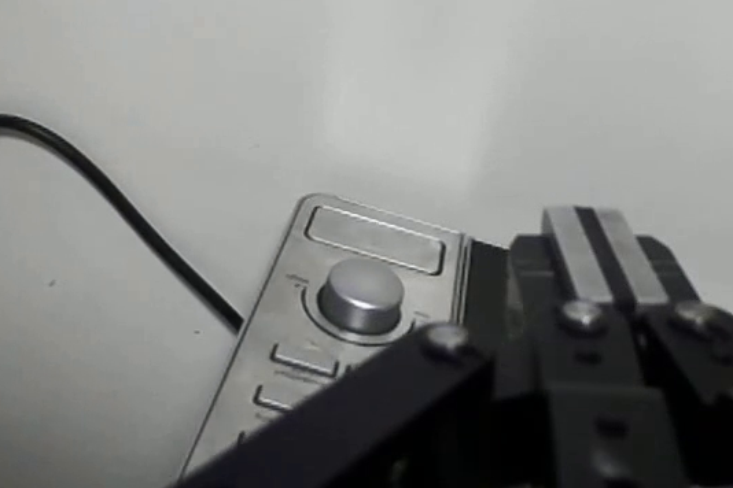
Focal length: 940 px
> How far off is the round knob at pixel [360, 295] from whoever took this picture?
35.3 cm
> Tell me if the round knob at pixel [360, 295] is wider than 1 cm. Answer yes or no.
yes
